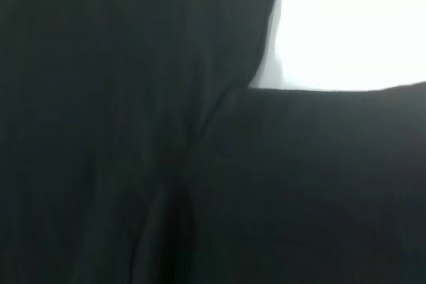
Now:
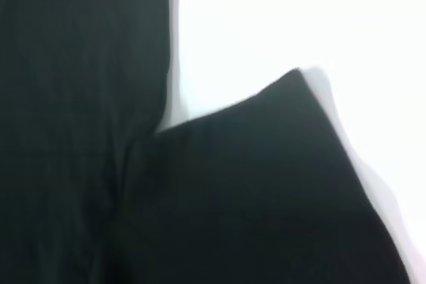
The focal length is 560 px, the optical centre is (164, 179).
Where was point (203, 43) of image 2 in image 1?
out of view
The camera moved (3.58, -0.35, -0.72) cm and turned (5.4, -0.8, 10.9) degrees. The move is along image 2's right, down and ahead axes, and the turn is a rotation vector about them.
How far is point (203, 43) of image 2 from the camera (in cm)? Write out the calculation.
Match in image 1: out of view, so can't triangulate
Depth by eye ≈ 26.8 cm
